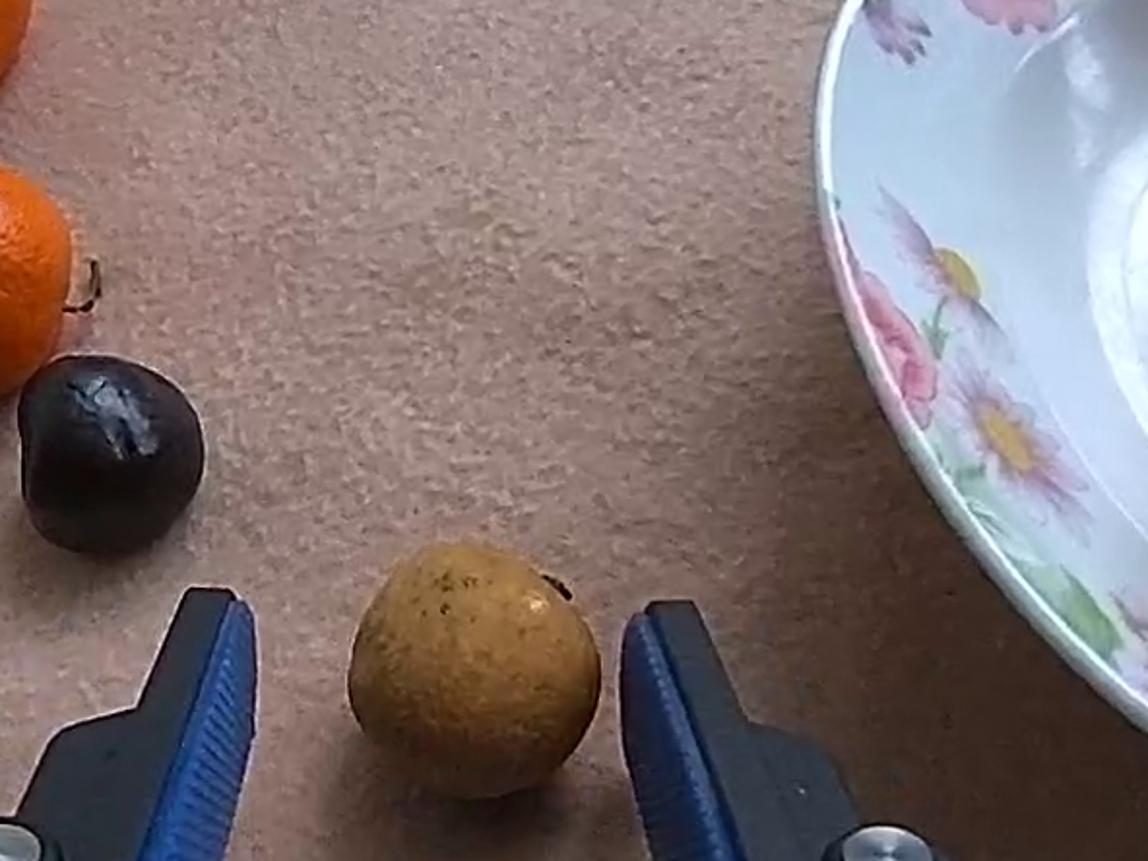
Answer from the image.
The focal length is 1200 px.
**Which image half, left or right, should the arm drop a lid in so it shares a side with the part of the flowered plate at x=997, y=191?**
Right.

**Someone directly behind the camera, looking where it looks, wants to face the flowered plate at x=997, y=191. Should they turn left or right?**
Right.

